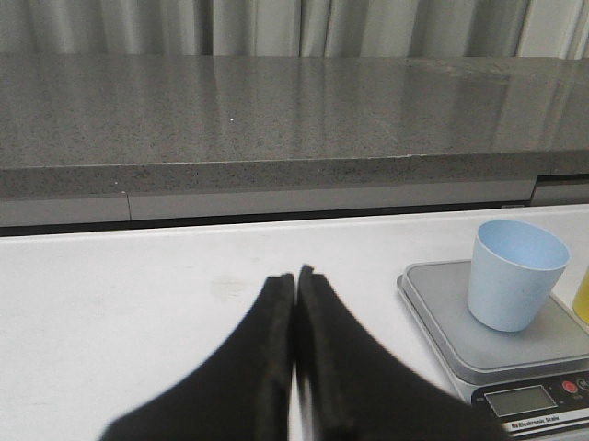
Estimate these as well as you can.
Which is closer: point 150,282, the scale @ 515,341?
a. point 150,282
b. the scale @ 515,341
b.

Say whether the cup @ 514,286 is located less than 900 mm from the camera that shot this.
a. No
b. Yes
b.

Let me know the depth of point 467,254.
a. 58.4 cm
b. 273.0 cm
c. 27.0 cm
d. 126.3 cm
a.

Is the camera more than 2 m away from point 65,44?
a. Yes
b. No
b.

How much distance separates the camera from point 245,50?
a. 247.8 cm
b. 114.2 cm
b.

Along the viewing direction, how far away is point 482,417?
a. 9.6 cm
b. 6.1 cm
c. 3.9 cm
b.

